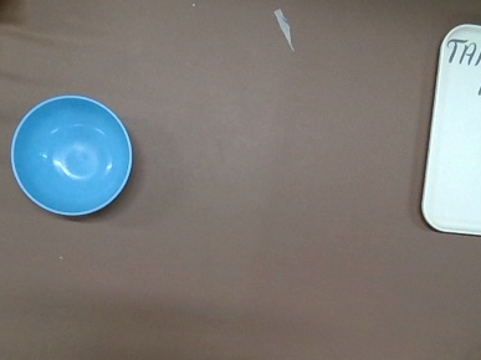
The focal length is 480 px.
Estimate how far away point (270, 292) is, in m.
0.61
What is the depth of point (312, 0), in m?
0.59
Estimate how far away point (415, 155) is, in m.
0.61
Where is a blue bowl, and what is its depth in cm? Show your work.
Location: (71, 144)
Edge pixels: (11, 155), (132, 155)
Size in pixels = 132 - 11 = 121 px
Actual size ~ 13.4 cm
Distance from the camera = focal length * actual size / size in pixels = 480 * 13.4 / 121 = 53.2 cm
